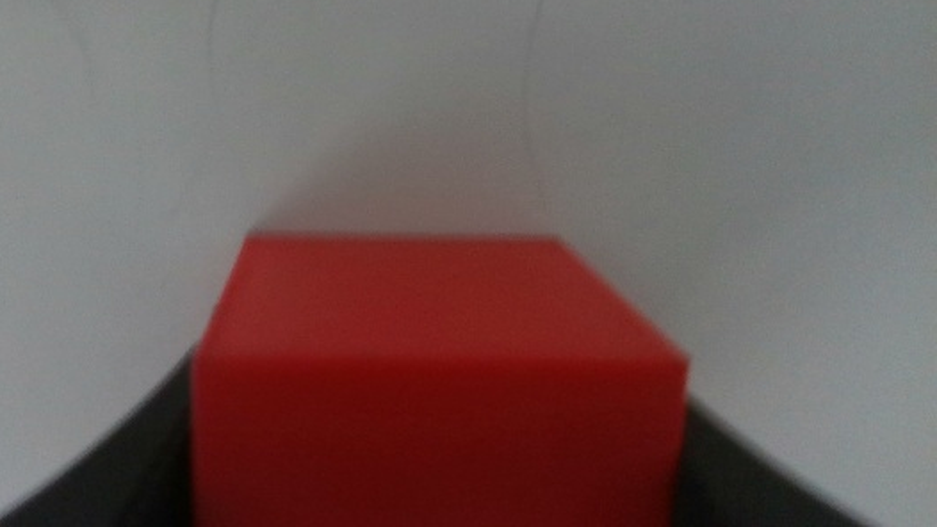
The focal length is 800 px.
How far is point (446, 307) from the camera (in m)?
0.104
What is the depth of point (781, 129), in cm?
13.4
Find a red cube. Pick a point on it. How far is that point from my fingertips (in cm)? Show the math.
Where the fingertips would meet: pixel (412, 419), depth ≈ 11.9 cm
Red cube: pixel (440, 385), depth ≈ 8.7 cm
Ahead = object depth − fingertip depth = 8.7 − 11.9 = -3.2 cm
Right of the fingertips ≈ 0.1 cm
Down from the fingertips ≈ -1.2 cm
Total distance = √(ahead² + right² + down²) = √((-3.2)² + 0.1² + (-1.2)²) = 3.4 cm
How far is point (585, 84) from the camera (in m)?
0.131
